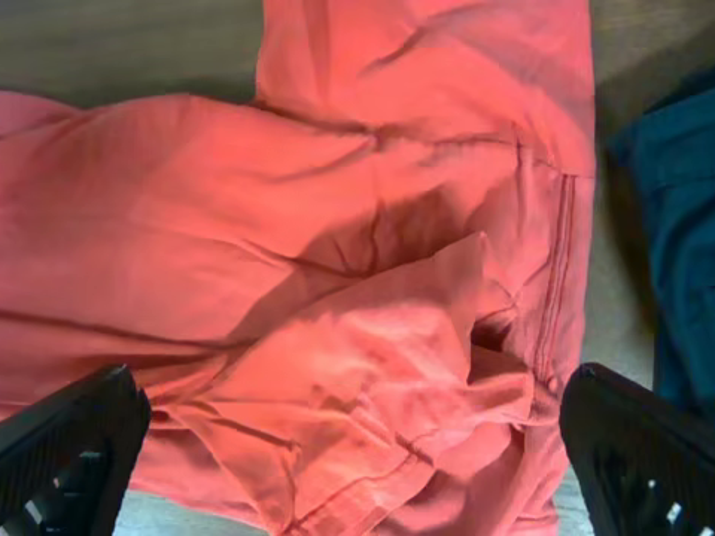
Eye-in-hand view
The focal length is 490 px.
I need the depth offset of the surface at (x=188, y=246) relative to the surface at (x=329, y=365), please.
(1) 7cm (2) 2cm (3) 4cm (4) 13cm
Answer: 1
I need the depth offset of the surface at (x=213, y=492) relative to the surface at (x=511, y=222), please.
(1) 4cm (2) 14cm (3) 10cm (4) 6cm
Answer: 1
I need the depth offset of the surface at (x=27, y=285) relative to the surface at (x=474, y=30), please.
(1) 16cm (2) 2cm (3) 8cm (4) 4cm
Answer: 3
Determine whether the surface at (x=325, y=238) is positioned at a distance of less than 14cm from the camera.
(1) Yes (2) No
Answer: 2
How far from the surface at (x=213, y=492) is the surface at (x=188, y=246)?
(1) 32cm (2) 17cm
Answer: 2
